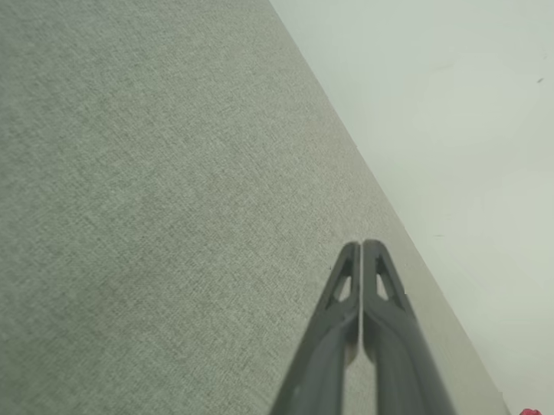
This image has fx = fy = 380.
The distance from the camera to the surface at (490, 1) is 20 in.
The segment joining the surface at (343, 21) and the surface at (415, 53) has a length of 5 in.
The distance from the camera to the surface at (415, 53) is 22 in.
Depth-wise, the surface at (343, 21) exceeds the surface at (282, 196) by 11 in.
The z-distance from the camera to the surface at (453, 2) is 21 in.
